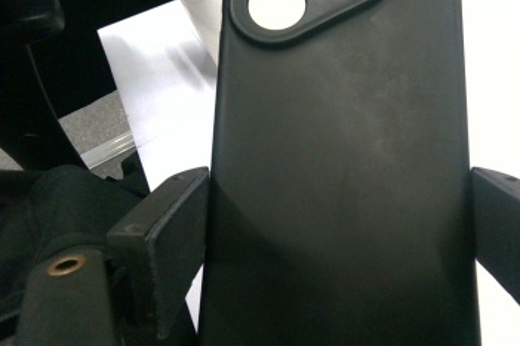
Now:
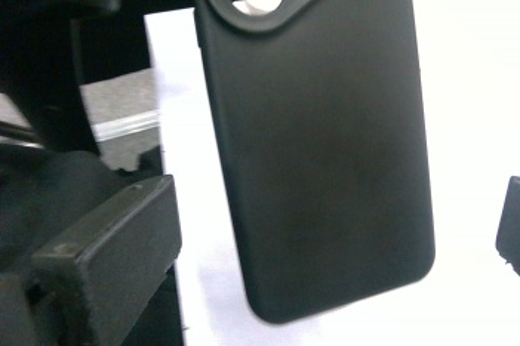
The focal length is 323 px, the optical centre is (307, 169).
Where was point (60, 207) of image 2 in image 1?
[56, 214]
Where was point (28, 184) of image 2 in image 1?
[24, 203]
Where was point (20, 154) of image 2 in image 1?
[10, 180]
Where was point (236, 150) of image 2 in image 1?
moved
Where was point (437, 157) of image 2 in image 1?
hidden
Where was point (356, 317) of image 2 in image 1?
hidden
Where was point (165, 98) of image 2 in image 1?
[130, 100]
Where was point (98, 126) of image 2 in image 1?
[86, 154]
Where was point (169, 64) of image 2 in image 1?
[128, 69]
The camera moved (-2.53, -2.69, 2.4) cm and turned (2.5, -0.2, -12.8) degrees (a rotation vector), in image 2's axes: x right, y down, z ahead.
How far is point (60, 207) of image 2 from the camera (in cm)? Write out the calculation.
Same point in image 1: (56, 214)
Lens distortion: small
With the camera's turn undone = (56, 214) rotated by (-2.5, 0.2, 12.8) degrees = (52, 171)
Parallax in y = 171 - 207 = -36 px
Pixels from centre = 171 - 169 = 2 px
Depth = (focal length * move down - pixels from centre * move ahead) / parallax = (323 * (-2.69) - 2 * 2.4) / (-36) = (-868.87 - 4.8) / (-36) = -873.67 / (-36) = 24.3 cm
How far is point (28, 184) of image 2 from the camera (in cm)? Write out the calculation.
Same point in image 1: (24, 203)
Lens distortion: small
With the camera's turn undone = (24, 203) rotated by (-2.5, 0.2, 12.8) degrees = (24, 154)
Parallax in y = 154 - 184 = -30 px
Pixels from centre = 154 - 169 = -15 px
Depth = (focal length * move down - pixels from centre * move ahead) / parallax = (323 * (-2.69) - (-15) * 2.4) / (-30) = (-868.87 - (-36)) / (-30) = -832.87 / (-30) = 27.8 cm
